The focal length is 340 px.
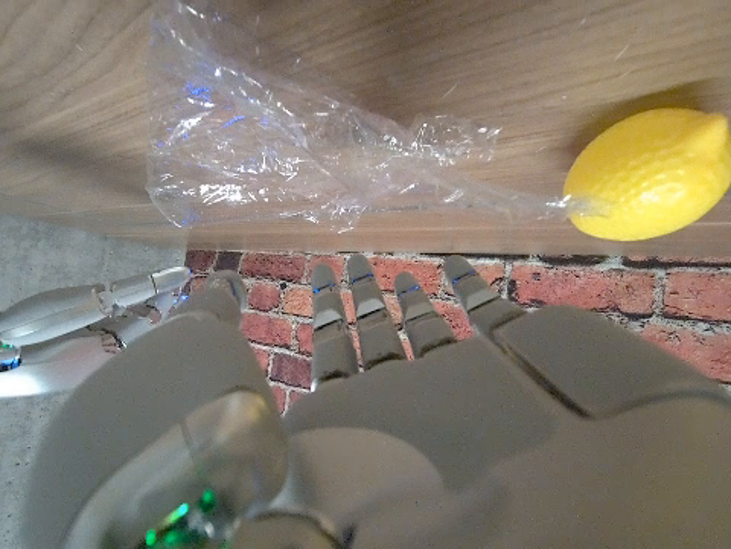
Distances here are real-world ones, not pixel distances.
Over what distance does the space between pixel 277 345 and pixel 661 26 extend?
2.355 feet

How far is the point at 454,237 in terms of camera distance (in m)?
0.495

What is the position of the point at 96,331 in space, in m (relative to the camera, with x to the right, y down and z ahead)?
(-0.228, 0.044, 0.264)

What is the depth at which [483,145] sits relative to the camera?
22.8 cm

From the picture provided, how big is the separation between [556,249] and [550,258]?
45 millimetres

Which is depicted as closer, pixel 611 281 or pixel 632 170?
pixel 632 170

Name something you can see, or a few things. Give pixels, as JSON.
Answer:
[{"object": "wrap", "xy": [312, 145]}]

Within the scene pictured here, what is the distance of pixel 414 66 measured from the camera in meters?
0.162

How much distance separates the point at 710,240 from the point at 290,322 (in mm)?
649

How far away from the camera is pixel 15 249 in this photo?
2.094 feet

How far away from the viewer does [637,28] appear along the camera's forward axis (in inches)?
5.47

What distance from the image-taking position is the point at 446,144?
0.743 ft

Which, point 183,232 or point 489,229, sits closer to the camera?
point 489,229

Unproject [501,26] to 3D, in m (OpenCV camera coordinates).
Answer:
(0.052, -0.088, 0.140)

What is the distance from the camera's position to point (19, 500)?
25.78 inches

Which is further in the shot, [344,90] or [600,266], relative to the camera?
[600,266]

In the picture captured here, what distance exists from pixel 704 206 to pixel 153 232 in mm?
781

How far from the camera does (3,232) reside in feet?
2.037
